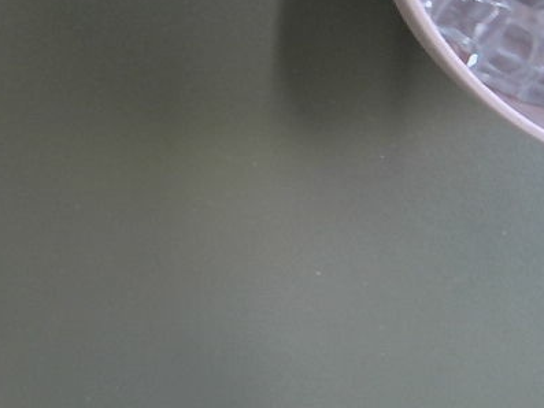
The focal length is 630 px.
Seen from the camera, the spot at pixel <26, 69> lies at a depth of 26.3 cm.
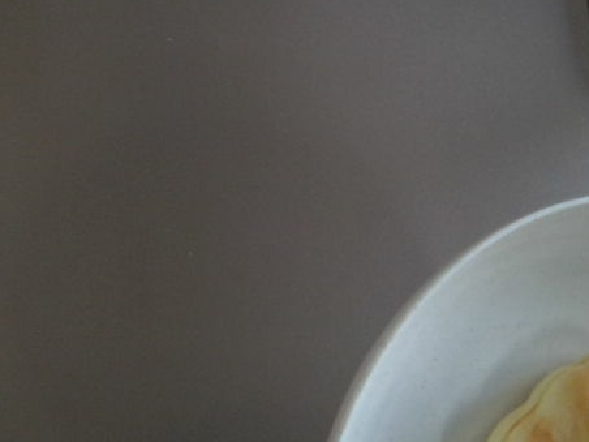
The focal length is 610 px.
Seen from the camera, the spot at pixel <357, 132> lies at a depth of 35.1 cm.
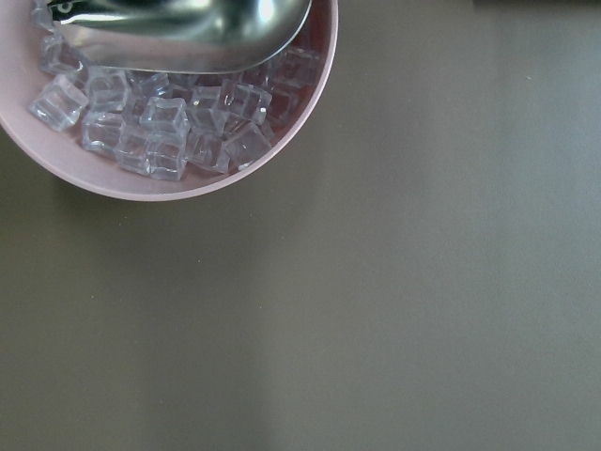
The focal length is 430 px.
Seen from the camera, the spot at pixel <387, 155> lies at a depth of 32.8 cm.
